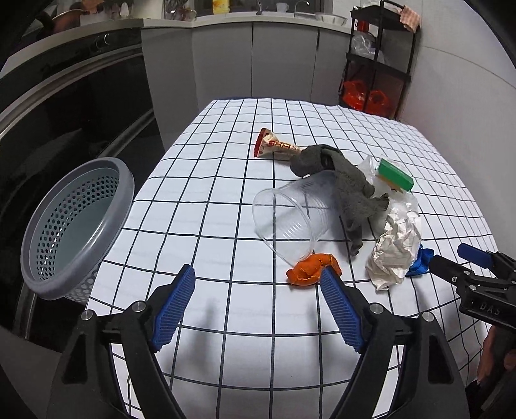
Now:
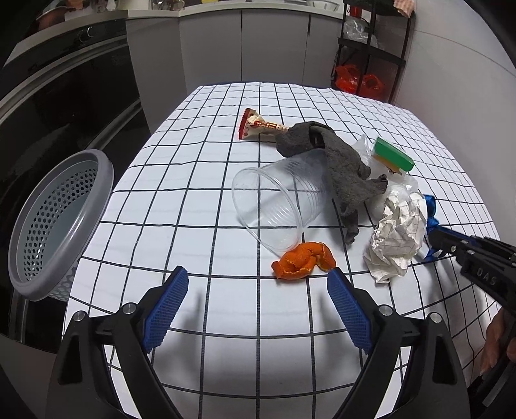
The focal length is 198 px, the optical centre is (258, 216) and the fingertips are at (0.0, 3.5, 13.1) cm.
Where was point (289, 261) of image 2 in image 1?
[302, 269]
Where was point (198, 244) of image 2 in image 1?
[219, 253]
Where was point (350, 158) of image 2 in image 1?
[356, 179]
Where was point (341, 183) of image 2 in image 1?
[348, 202]
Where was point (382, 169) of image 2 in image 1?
[384, 187]
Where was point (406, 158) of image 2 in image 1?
[407, 178]
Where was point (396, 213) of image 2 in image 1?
[395, 229]
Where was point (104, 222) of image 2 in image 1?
[126, 229]
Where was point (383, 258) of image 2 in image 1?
[383, 268]
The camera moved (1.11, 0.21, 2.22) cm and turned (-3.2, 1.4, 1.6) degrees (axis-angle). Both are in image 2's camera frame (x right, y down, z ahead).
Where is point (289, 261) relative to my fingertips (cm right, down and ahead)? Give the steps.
In image 1: (302, 269)
Lens distortion: small
Corrected for the turn = (302, 269) rotated by (3.2, -1.4, -1.6) degrees = (298, 256)
Shift in x = 298 - 289 = 9 px, too small to triangulate
Estimated depth ≈ 13.8 cm
Right of the camera = (x - centre x) × depth / focal length = (289 - 258) × 13.8 / 198 = 2.2 cm
Down from the camera = (y - centre y) × depth / focal length = (261 - 216) × 13.8 / 198 = 3.1 cm
Offset = (right, down, depth) - fingertips = (2.2, 3.1, 13.8) - (0.0, 3.5, 13.1) = (2.2, -0.4, 0.7) cm
Between the fingers? maybe
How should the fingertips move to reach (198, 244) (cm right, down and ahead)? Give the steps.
In image 1: (219, 253)
Lens distortion: too large to triangulate
Estimated depth ≈ 16.5 cm
Right of the camera ≈ -5.2 cm
Down from the camera ≈ 2.5 cm
Offset = (right, down, depth) - fingertips = (-5.2, 2.5, 16.5) - (0.0, 3.5, 13.1) = (-5.2, -1.0, 3.4) cm
Between the fingers? no
